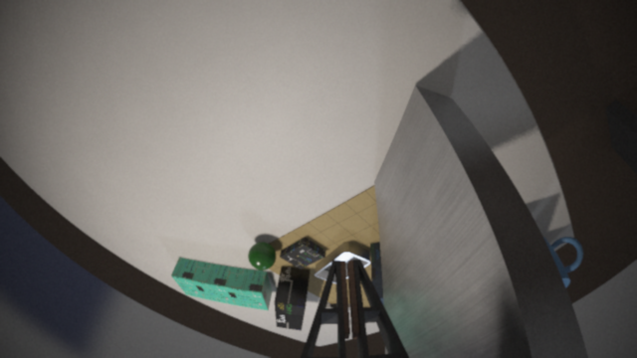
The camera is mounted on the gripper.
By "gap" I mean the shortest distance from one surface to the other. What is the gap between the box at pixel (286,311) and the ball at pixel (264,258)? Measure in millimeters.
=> 36 mm.
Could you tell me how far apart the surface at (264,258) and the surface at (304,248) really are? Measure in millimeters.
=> 55 mm.
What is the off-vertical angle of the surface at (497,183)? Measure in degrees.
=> 0 degrees.
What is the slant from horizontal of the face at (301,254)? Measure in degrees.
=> 0 degrees.
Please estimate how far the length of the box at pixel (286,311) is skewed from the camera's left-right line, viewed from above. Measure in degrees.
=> 84 degrees.
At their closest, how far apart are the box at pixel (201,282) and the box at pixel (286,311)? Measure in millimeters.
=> 18 mm.
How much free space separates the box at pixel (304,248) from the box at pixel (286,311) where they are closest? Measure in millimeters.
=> 19 mm.
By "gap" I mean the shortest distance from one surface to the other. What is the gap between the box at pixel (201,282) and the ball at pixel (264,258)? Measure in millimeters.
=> 60 mm.
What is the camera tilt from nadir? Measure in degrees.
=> 40 degrees.
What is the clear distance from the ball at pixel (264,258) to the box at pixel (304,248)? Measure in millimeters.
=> 6 mm.
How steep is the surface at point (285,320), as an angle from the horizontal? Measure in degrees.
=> 0 degrees.
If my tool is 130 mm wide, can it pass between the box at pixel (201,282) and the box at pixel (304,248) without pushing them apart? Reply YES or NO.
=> NO.
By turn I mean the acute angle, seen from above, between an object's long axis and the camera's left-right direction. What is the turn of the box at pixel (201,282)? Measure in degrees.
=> 0 degrees.
